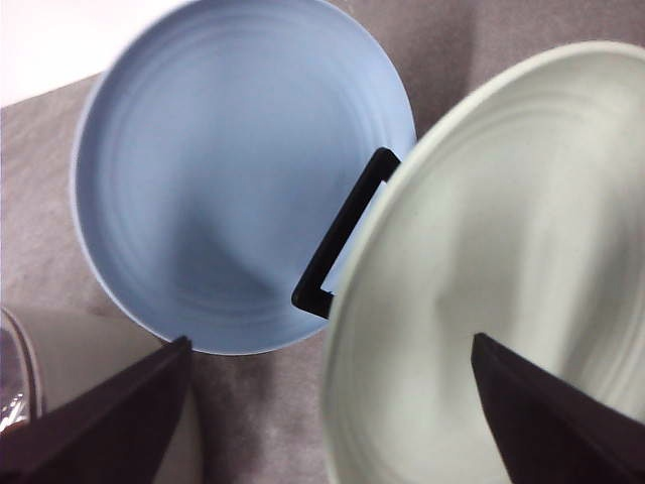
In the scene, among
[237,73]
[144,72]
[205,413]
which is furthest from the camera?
[205,413]

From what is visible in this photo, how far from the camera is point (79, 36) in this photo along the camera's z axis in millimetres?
569

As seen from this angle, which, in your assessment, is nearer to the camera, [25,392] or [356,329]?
[356,329]

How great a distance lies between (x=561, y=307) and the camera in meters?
0.187

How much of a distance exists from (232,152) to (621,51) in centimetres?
18.5

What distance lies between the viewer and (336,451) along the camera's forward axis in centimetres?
12.9

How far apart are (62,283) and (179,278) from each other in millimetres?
329

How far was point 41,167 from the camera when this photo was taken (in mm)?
614

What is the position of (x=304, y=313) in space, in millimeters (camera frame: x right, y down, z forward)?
(-17, 47, 296)

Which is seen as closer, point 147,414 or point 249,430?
point 147,414

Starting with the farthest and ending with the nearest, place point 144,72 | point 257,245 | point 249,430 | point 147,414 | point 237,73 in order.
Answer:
point 249,430
point 257,245
point 237,73
point 144,72
point 147,414

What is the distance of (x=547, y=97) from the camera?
0.474ft

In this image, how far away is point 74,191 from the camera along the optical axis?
0.671 ft

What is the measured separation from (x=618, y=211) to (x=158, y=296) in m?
0.218

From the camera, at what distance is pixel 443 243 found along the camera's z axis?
0.146 m

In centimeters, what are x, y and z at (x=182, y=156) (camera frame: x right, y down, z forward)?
(-7.8, -4.4, 23.9)

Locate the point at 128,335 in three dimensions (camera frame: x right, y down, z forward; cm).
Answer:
(-15.1, 7.1, 34.2)

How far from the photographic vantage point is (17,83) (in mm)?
684

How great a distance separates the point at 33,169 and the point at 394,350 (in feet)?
2.145

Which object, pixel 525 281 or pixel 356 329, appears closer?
pixel 356 329

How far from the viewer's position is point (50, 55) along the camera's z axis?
0.612 m

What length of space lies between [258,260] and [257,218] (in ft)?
0.090

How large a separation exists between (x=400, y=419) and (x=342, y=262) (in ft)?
0.499
